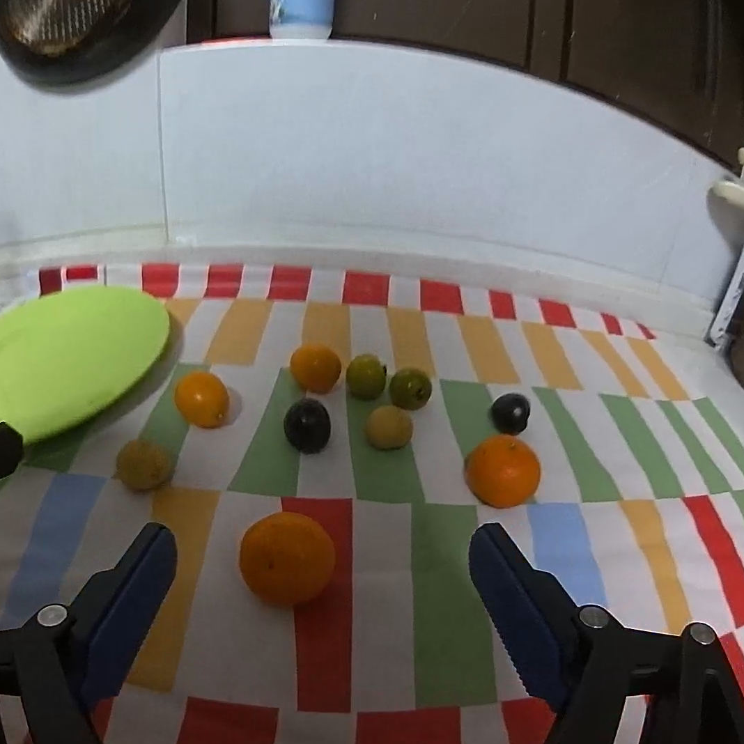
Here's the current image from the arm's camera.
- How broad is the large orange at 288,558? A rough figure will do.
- 0.04 m.
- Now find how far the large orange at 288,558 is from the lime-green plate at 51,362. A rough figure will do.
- 0.27 m.
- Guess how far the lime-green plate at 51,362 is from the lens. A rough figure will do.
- 0.30 m.
